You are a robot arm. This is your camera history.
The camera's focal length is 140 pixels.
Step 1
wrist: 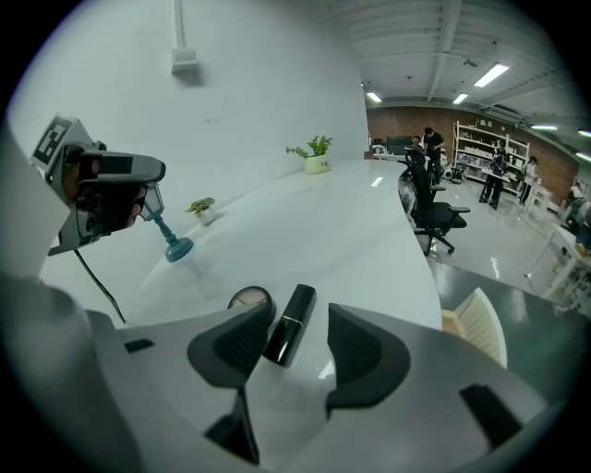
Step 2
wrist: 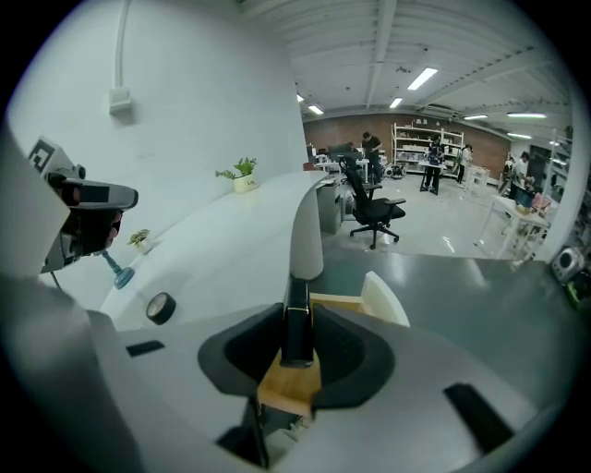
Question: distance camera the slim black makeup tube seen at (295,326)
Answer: From the lens, the slim black makeup tube seen at (295,326) is about 97 mm away.

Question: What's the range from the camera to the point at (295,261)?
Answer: From the lens, the point at (295,261) is about 937 mm away.

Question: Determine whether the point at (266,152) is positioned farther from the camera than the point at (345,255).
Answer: nope

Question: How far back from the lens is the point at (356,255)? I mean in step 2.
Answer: The point at (356,255) has a depth from the camera of 1273 mm.

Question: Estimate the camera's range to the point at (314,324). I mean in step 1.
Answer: Along the camera's viewing axis, the point at (314,324) is 119 mm out.

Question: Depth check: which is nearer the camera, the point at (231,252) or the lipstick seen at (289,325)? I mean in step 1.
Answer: The point at (231,252) and the lipstick seen at (289,325) differ in depth, and the closer of them is the lipstick seen at (289,325).

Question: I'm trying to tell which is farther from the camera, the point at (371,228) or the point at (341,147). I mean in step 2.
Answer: Between the point at (371,228) and the point at (341,147), the object deeper in the scene is the point at (341,147).

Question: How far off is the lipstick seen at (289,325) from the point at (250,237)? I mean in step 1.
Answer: The Euclidean distance from the point at (250,237) to the lipstick seen at (289,325) measures 199 mm.

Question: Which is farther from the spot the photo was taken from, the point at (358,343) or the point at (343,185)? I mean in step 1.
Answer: Of the point at (358,343) and the point at (343,185), the more remote from the camera is the point at (343,185).

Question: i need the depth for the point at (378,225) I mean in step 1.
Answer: The distance from the camera to the point at (378,225) comes out to 220 mm.

